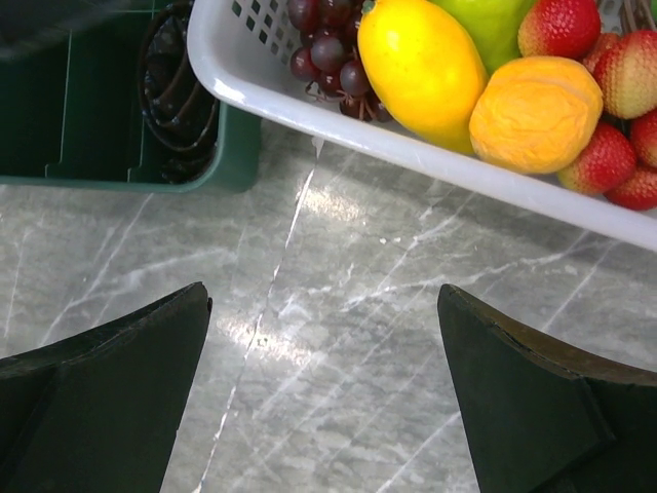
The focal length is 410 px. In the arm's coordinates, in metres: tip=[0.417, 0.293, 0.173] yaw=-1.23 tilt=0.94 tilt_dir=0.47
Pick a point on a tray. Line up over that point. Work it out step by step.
Tray: at (242, 41)
Going straight down, the gripper lands at: (366, 279)
Gap right in the image ~ -0.063 m
Gap up in the image ~ 0.141 m
Image right, in the arm's axes = (cos(yaw), sin(yaw)) = (cos(-1.23), sin(-1.23)) = (0.334, -0.942)
Image up, in the arm's axes = (-sin(yaw), cos(yaw)) = (0.942, 0.334)
Move = gap right * image right + gap up * image up = -0.063 * (0.334, -0.942) + 0.141 * (0.942, 0.334) = (0.112, 0.106) m
New position = tip + move = (0.417, 0.293) + (0.112, 0.106) = (0.529, 0.399) m
Length of the move = sqrt(0.112**2 + 0.106**2) = 0.154 m
Lined up before the move (within 0.02 m)? 0.154 >= 0.02, so no
